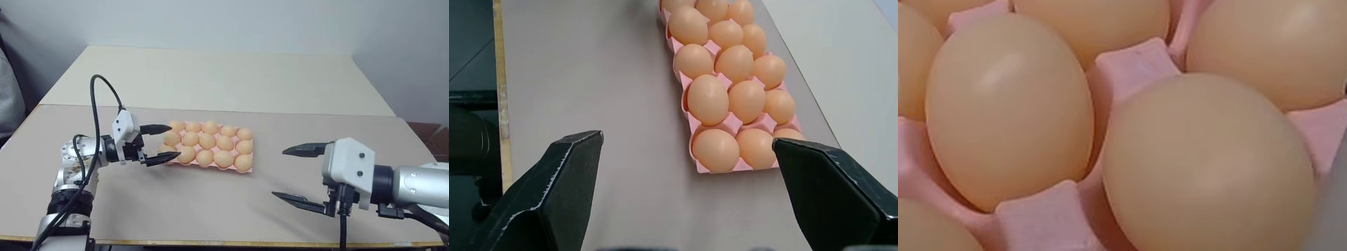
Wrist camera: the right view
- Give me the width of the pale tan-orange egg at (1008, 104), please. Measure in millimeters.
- 36 mm
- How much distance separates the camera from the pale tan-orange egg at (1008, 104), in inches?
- 5.7 in
